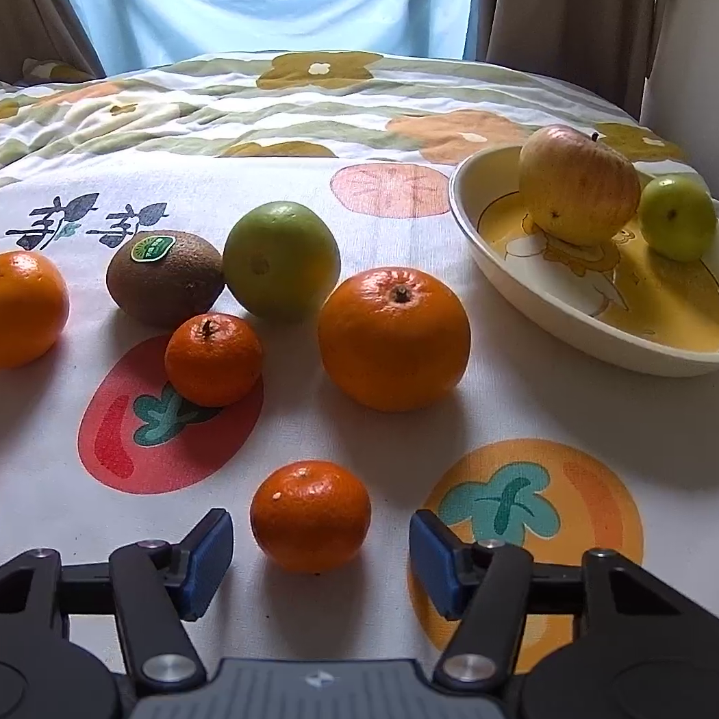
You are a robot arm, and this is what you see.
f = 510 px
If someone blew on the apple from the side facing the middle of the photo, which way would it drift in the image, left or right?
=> right
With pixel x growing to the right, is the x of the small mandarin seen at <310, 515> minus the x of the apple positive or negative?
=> negative
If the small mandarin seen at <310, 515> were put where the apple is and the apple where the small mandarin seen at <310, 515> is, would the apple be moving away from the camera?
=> no
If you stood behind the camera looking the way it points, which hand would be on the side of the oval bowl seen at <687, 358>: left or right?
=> right
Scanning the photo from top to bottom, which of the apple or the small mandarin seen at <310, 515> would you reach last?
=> the small mandarin
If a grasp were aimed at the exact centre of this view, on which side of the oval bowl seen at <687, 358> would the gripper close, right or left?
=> left
